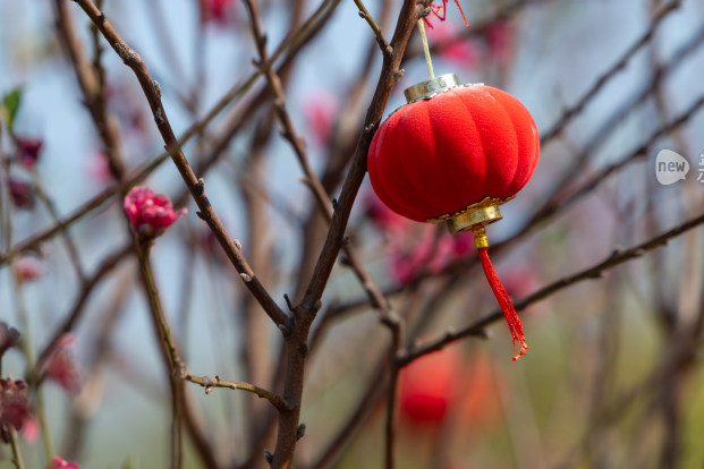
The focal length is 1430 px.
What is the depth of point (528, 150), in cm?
41.5
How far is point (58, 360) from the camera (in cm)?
48.5
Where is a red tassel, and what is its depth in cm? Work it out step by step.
Position in the image: (501, 295)
Edges: (475, 229), (523, 354)
Size in pixels = sqrt((523 - 475)**2 + (354 - 229)**2) = 134 px
True size ~ 4.0 cm
Distance from the camera = focal length * true size / size in pixels = 1430 * 4.0 / 134 = 42.7 cm
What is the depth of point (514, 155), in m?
0.408
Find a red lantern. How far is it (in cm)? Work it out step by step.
Position in the image: (457, 163)
Edges: (427, 82), (523, 351)
Size in pixels = sqrt((523 - 427)**2 + (351 - 82)**2) = 286 px
True size ~ 8.1 cm
Distance from the camera = focal length * true size / size in pixels = 1430 * 8.1 / 286 = 40.5 cm
